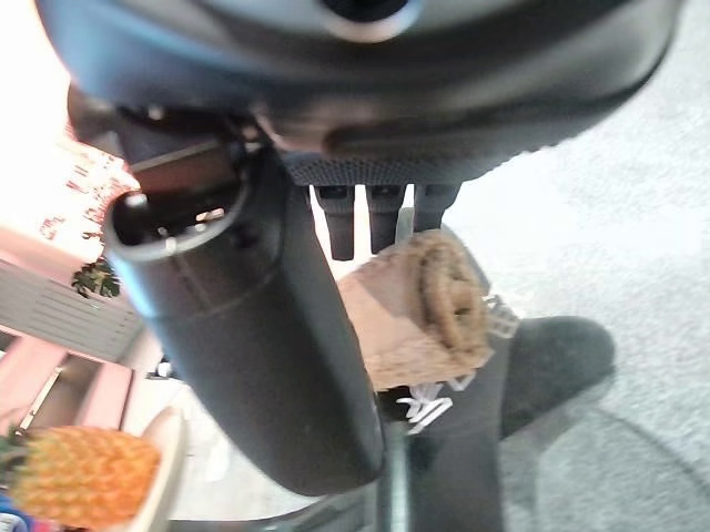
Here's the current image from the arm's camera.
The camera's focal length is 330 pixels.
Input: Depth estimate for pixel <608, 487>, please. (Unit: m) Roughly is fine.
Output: 0.36m
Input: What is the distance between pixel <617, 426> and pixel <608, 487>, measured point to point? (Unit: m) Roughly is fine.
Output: 0.07m
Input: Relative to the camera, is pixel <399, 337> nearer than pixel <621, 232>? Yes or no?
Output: Yes
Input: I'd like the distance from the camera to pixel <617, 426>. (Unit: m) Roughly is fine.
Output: 0.38m
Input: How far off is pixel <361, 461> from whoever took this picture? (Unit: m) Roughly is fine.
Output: 0.09m
